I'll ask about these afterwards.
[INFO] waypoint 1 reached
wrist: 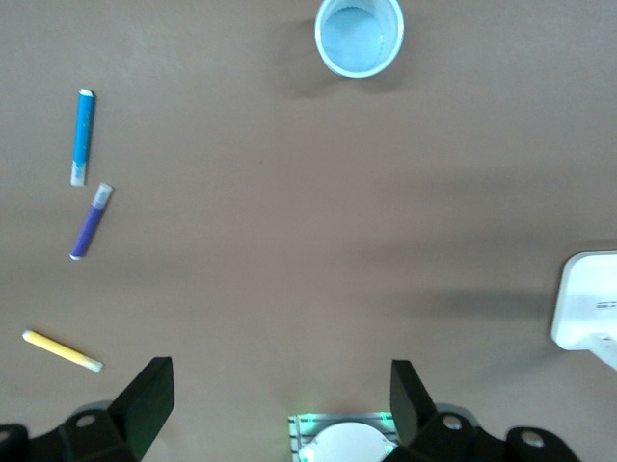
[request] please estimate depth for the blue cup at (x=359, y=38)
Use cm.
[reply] 46.6
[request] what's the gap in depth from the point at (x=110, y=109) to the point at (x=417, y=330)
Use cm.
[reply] 11.2
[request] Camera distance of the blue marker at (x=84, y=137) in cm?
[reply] 50.6
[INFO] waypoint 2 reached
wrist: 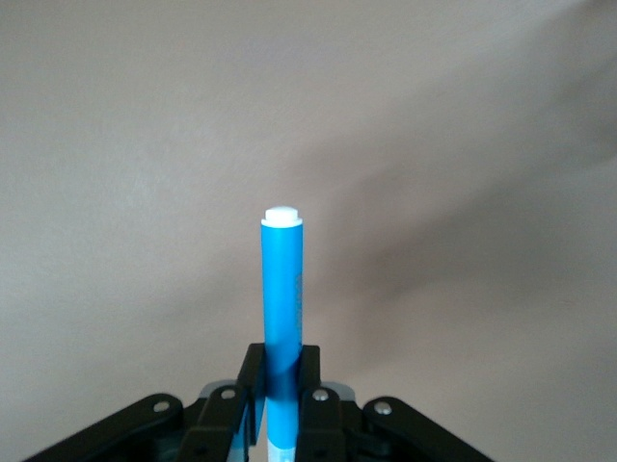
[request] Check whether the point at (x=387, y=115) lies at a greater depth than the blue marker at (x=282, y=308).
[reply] yep
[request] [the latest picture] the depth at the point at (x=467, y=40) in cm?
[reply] 21.6
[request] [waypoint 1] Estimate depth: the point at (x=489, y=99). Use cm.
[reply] 49.2
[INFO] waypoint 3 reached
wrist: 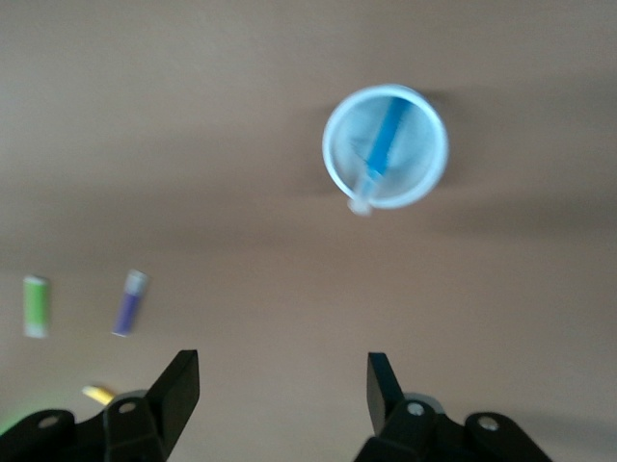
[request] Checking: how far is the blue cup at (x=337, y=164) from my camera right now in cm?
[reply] 31.1
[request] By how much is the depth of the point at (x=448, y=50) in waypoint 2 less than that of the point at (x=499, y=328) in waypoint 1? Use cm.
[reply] 39.4
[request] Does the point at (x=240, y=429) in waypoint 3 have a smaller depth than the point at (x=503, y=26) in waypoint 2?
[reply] nope
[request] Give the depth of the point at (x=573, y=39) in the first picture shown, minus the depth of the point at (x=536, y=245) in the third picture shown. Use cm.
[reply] 8.9
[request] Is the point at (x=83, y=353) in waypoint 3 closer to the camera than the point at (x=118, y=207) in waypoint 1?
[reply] nope
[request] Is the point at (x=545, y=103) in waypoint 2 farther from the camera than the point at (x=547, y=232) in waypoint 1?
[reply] nope
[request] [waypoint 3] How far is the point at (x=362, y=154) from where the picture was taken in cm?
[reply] 37.8
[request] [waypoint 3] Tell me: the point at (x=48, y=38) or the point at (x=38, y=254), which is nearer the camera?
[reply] point at (x=48, y=38)
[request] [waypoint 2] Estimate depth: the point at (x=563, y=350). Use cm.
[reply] 25.5
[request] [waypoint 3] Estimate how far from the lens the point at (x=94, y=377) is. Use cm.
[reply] 65.9
